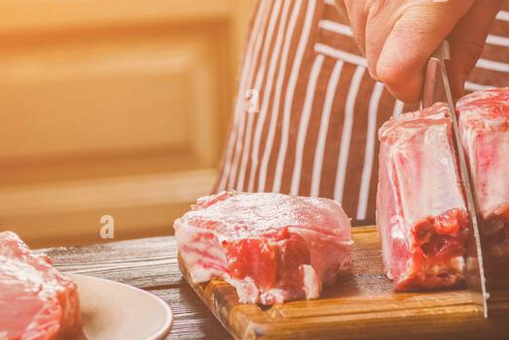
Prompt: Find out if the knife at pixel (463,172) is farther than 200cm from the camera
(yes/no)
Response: No.

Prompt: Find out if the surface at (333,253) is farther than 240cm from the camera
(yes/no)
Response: No.

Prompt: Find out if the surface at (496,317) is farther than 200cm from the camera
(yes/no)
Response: No.

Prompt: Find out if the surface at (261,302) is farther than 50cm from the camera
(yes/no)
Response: Yes.

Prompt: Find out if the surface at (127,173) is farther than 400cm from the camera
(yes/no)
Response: No.

